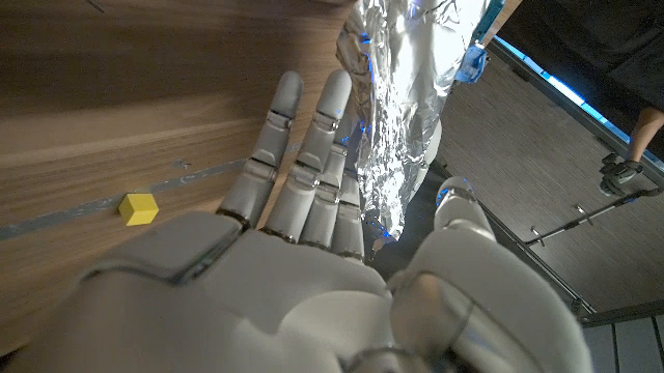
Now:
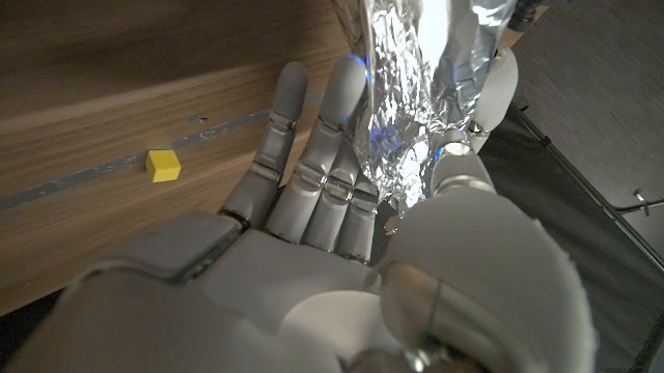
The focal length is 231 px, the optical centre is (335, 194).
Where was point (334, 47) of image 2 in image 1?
[304, 111]
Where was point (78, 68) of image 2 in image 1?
[92, 114]
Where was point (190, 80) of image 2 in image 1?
[186, 129]
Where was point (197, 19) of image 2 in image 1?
[205, 83]
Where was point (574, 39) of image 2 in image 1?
[468, 118]
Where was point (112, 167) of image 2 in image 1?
[83, 210]
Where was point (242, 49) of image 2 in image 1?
[234, 108]
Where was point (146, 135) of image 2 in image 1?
[130, 177]
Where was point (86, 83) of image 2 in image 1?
[94, 127]
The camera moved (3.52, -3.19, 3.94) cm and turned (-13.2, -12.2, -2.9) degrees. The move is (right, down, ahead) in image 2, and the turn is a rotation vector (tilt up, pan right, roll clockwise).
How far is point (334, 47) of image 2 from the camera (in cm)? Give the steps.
Match in image 1: (304, 111)
Lens distortion: small, but non-square pixels can throw off triangulation
Estimated depth ≈ 29.2 cm
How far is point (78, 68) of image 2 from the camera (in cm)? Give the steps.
Match in image 1: (92, 114)
Lens distortion: small, but non-square pixels can throw off triangulation
Estimated depth ≈ 17.1 cm
